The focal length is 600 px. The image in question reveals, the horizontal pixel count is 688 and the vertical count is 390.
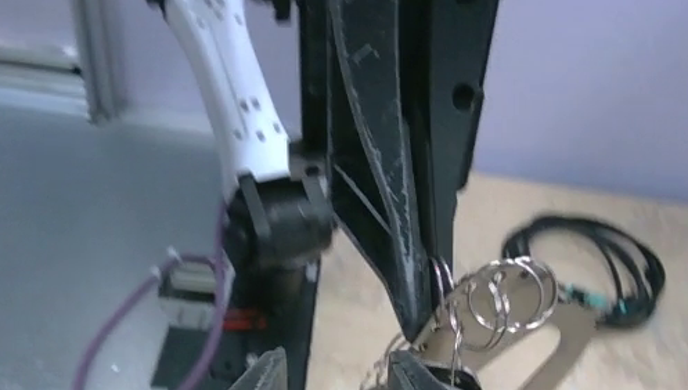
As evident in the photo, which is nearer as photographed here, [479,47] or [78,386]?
[479,47]

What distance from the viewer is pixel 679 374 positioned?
581 millimetres

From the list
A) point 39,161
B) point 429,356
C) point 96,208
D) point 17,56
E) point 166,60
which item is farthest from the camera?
point 17,56

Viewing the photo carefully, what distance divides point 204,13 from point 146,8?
0.762 feet

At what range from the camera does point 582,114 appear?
0.760 m

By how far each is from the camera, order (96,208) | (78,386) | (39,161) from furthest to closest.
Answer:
(39,161) → (96,208) → (78,386)

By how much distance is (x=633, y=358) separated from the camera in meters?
0.589

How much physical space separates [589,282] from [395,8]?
0.555 metres

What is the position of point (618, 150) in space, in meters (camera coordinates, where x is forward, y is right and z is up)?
(0.788, 0.359, 0.058)

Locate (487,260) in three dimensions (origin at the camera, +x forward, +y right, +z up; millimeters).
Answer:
(672, 162, -74)

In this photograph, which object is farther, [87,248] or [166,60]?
[166,60]

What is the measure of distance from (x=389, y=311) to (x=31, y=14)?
66.0cm

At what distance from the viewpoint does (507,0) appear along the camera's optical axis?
0.681 m

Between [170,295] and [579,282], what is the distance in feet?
1.428

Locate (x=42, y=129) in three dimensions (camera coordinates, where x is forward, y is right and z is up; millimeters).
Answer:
(745, -372, 80)

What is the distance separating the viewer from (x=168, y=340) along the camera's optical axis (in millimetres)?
529

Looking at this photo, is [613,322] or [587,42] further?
[587,42]

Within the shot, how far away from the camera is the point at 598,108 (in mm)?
756

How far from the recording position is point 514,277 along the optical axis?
0.187 metres

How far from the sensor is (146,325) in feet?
1.771

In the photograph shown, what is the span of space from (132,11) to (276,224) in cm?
39.1

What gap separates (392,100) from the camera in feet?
0.656

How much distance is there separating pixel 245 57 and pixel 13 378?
0.330 m
